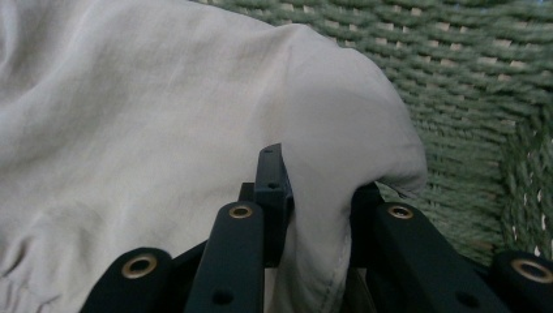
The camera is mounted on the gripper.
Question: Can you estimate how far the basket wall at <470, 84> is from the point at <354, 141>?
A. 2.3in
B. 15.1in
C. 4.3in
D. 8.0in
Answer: C

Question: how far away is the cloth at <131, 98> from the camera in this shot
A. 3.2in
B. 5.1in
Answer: B

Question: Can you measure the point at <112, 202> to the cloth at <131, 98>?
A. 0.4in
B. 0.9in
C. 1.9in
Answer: C

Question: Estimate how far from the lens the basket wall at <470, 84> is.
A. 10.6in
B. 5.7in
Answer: B

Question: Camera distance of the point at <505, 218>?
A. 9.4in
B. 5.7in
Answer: B

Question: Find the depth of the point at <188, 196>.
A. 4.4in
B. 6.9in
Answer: A

